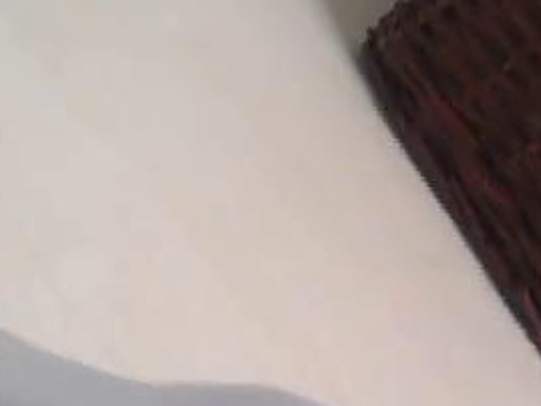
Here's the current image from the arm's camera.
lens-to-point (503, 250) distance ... 0.526 meters.
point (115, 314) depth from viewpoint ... 0.387 meters.
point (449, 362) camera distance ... 0.483 meters.
